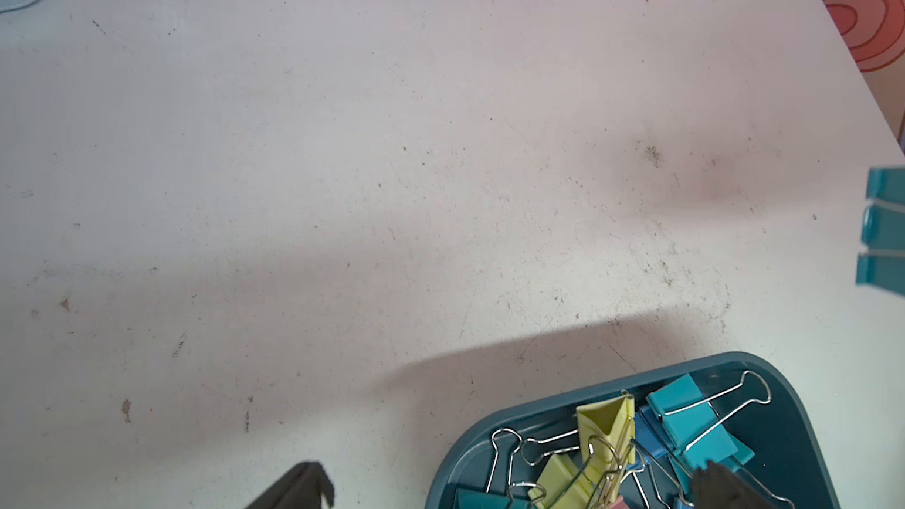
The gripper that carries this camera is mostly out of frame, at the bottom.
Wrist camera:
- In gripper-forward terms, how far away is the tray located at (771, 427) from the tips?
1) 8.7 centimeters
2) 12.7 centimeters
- 2
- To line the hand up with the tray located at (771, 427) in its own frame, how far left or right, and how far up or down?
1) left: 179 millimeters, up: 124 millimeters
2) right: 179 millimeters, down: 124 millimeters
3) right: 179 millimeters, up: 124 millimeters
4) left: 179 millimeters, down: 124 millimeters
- 2
